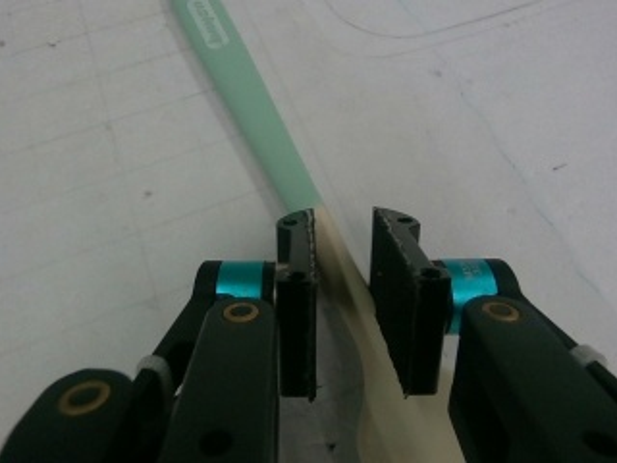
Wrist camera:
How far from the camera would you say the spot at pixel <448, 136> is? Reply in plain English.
Roughly 0.130 m.
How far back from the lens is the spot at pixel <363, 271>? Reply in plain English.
Around 0.099 m.
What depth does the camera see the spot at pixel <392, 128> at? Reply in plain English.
Around 0.130 m.
